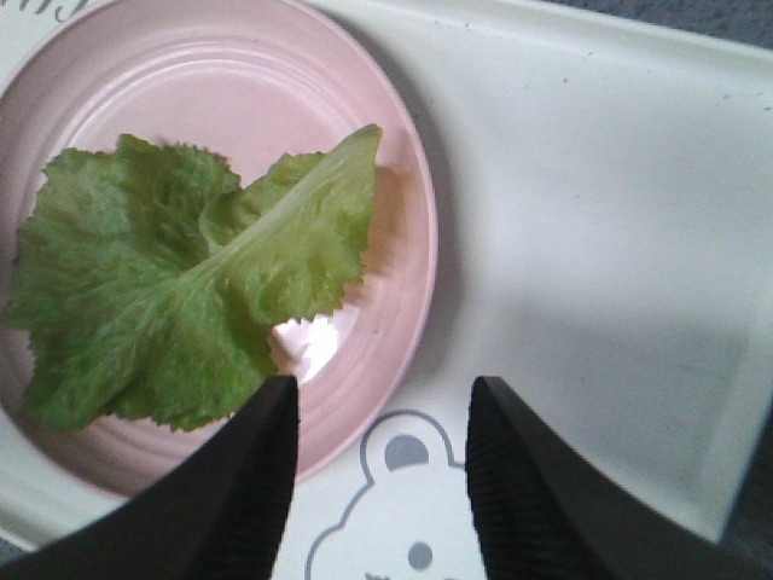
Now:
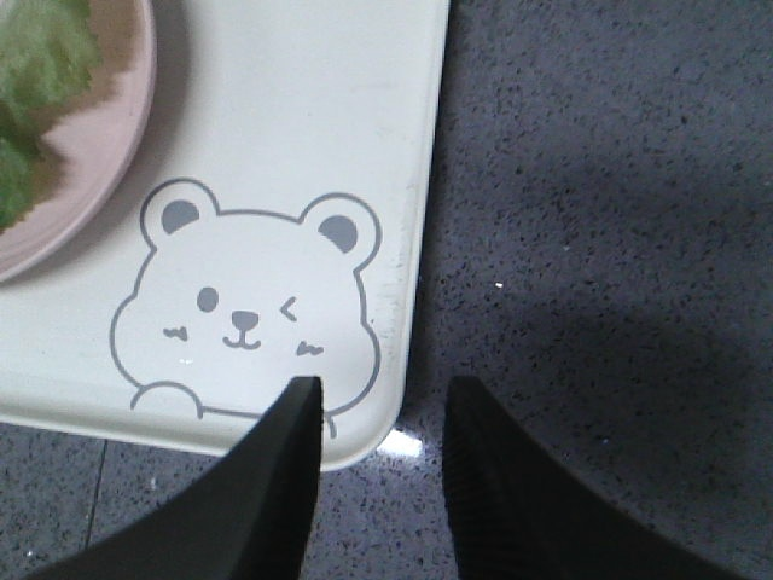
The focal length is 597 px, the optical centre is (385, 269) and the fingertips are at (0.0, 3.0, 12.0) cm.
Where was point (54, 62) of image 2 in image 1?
[311, 277]
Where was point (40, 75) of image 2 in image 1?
[291, 284]
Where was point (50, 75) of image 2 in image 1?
[303, 291]
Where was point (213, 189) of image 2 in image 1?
[449, 433]
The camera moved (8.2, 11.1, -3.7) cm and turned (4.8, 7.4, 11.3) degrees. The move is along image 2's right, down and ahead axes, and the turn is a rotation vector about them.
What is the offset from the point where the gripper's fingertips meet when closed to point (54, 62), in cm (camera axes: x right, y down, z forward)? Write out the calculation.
Same point in image 1: (311, 277)
Lens distortion: small
Without the rotation = (311, 277) rotated by (-4.8, -7.4, -11.3) degrees = (239, 350)
Shift in y = 350 - 62 = 288 px
Pixels from centre = 350 - 269 = 81 px
Depth = (focal length * move down - pixels from centre * move ahead) / shift = (597 * 11.1 - 81 * (-3.7)) / 288 = (6626.7 - (-299.7)) / 288 = 6926.4 / 288 = 24.0 cm
Right of the camera ~ -13.1 cm
Down from the camera ~ -8.3 cm
Offset = (right, down, depth) - fingertips = (-13.1, -8.3, 24.0) - (0.0, 3.0, 12.0) = (-13.1, -11.3, 12.0) cm
Between the fingers? no
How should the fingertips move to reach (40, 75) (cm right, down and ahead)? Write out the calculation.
Same point in image 1: (291, 284)
Lens distortion: small
Without the rotation = (291, 284) rotated by (-4.8, -7.4, -11.3) degrees = (219, 362)
Shift in y = 362 - 75 = 287 px
Pixels from centre = 362 - 269 = 93 px
Depth = (focal length * move down - pixels from centre * move ahead) / shift = (597 * 11.1 - 93 * (-3.7)) / 287 = (6626.7 - (-344.1)) / 287 = 6970.8 / 287 = 24.3 cm
Right of the camera ~ -13.9 cm
Down from the camera ~ -7.8 cm
Offset = (right, down, depth) - fingertips = (-13.9, -7.8, 24.3) - (0.0, 3.0, 12.0) = (-13.9, -10.8, 12.3) cm
Between the fingers? no
